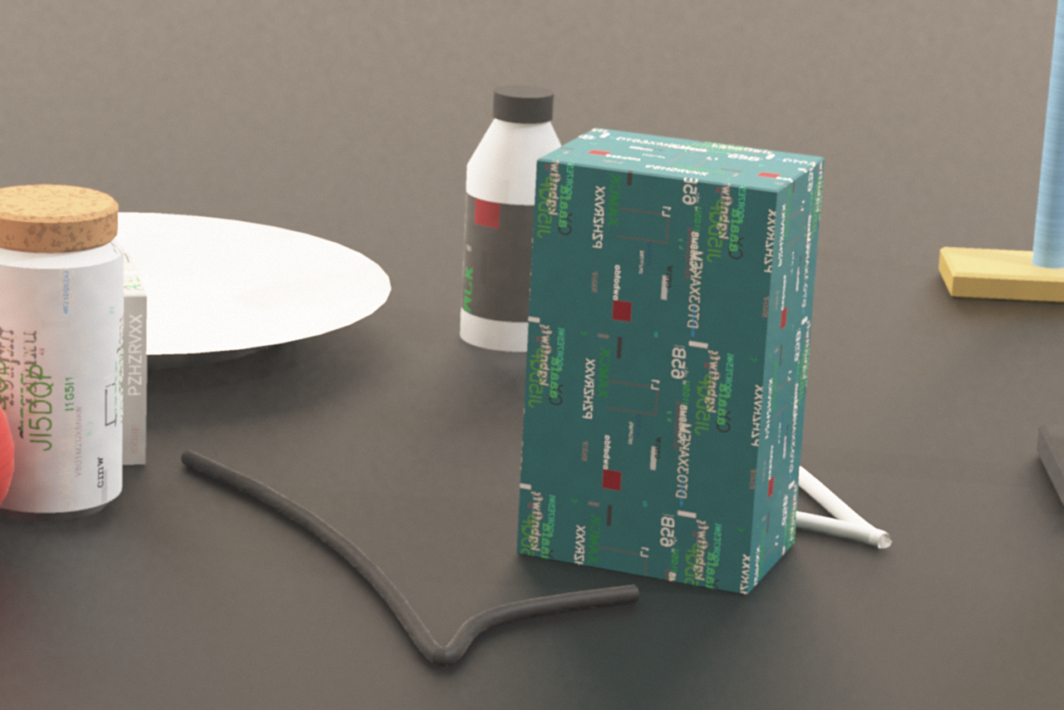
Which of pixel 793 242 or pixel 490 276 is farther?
pixel 490 276

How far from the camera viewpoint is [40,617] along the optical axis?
111.2 cm

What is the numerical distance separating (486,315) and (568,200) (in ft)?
1.067

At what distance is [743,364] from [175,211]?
64.3 centimetres

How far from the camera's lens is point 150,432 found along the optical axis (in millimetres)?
1327

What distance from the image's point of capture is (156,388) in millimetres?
1390

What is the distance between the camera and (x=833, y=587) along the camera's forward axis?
118.3 cm

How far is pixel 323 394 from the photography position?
139.4 cm

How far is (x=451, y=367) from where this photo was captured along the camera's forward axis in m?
1.445

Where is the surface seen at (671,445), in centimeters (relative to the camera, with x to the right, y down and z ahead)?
(5.4, 3.5, 116.4)

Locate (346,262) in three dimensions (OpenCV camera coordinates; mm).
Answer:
(-96, -48, 1544)

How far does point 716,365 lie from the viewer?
45.24 inches

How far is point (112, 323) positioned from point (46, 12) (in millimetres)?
1140

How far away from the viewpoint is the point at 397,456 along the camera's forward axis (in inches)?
51.68

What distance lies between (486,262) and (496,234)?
0.63 inches

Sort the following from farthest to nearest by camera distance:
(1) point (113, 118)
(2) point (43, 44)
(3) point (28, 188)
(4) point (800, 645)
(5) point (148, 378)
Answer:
(2) point (43, 44) → (1) point (113, 118) → (5) point (148, 378) → (3) point (28, 188) → (4) point (800, 645)

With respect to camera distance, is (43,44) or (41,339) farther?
(43,44)

